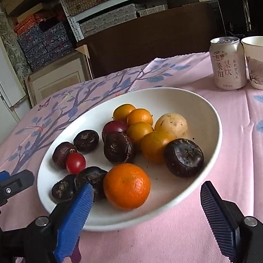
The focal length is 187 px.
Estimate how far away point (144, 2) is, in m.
1.014
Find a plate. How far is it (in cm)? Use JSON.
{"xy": [210, 111], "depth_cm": 22.8}
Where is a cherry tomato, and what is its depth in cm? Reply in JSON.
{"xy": [75, 163], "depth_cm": 23.2}
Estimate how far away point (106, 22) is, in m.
1.027
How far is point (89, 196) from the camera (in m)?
0.110
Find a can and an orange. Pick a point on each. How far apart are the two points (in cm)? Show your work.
Can: pixel (227, 63), depth ≈ 27.7 cm
Orange: pixel (127, 186), depth ≈ 16.3 cm
Offset across the image ≈ 22.6 cm
Depth offset = 27.7 - 16.3 = 11.4 cm
Straight-line distance = √(offset across the image² + depth offset²) = √(22.6² + 11.4²) = 25.3 cm
